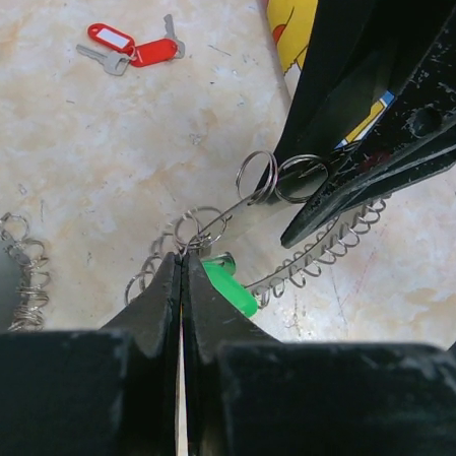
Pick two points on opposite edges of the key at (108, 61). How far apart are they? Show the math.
Actual size ≈ 4.9 cm
Edges: (78, 51), (126, 67)
Apparent size = √((126 − 78)² + (67 − 51)²) = 51 px
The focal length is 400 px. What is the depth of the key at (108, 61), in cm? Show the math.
Distance = focal length × actual size / apparent size = 400 × 4.9 / 51 = 38.4 cm
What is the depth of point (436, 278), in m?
0.334
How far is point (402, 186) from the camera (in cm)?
16.2
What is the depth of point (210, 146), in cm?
35.4
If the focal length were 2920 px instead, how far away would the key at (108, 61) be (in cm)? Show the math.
Distance = focal length × actual size / apparent size = 2920 × 4.9 / 51 = 280.5 cm
